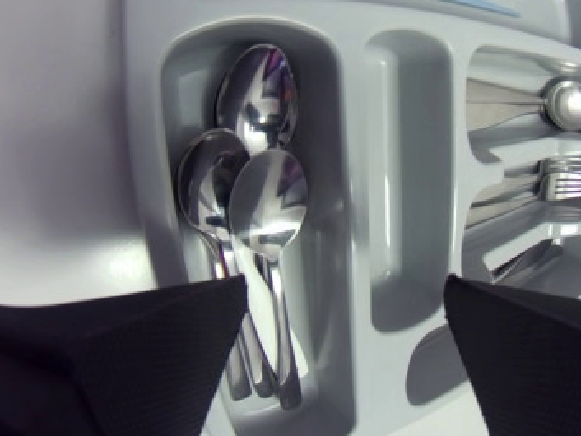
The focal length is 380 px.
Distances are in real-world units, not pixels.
<question>The spot at pixel (x=28, y=158) is how far from the spot at pixel (x=254, y=333)? Roughly is fine.</question>
<answer>12 cm</answer>
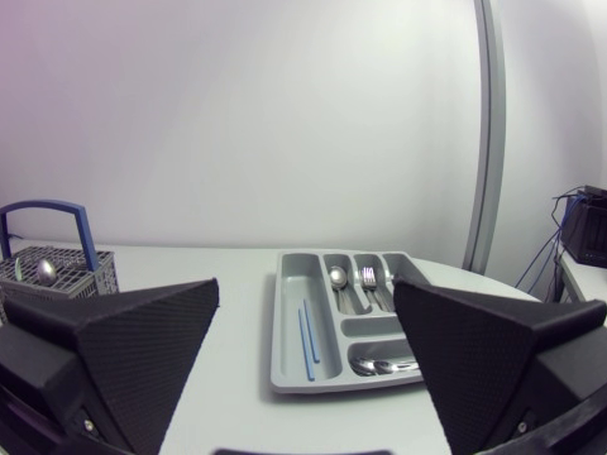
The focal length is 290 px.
<question>The spot at pixel (x=252, y=216) is how far from the spot at pixel (x=286, y=288)? Roughly is fine.</question>
<answer>29 cm</answer>
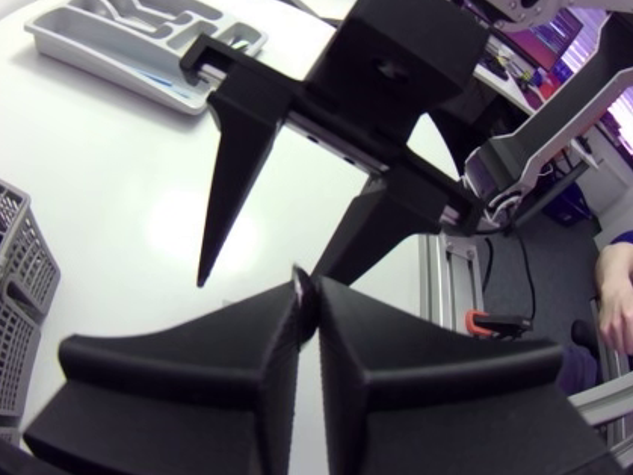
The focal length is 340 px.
<question>The spot at pixel (x=148, y=256) is how far from the spot at pixel (x=573, y=262)? Roughly is fine.</question>
<answer>279 cm</answer>
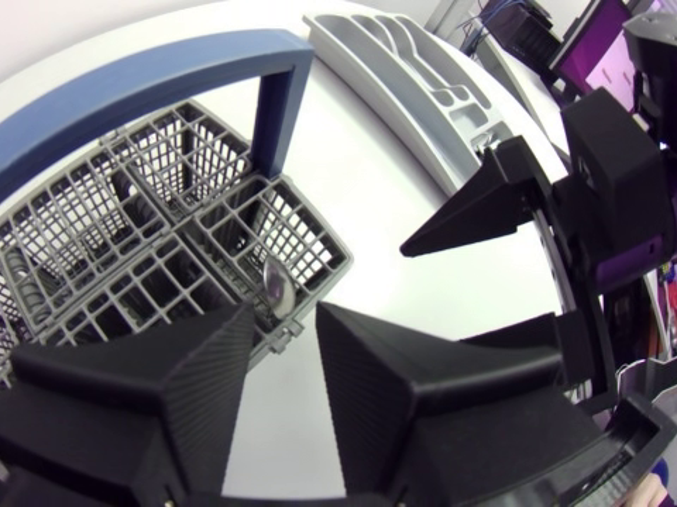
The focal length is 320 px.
<question>The spot at pixel (x=542, y=151) is how far from the spot at pixel (x=337, y=65)? Roughly is fine.</question>
<answer>55 cm</answer>
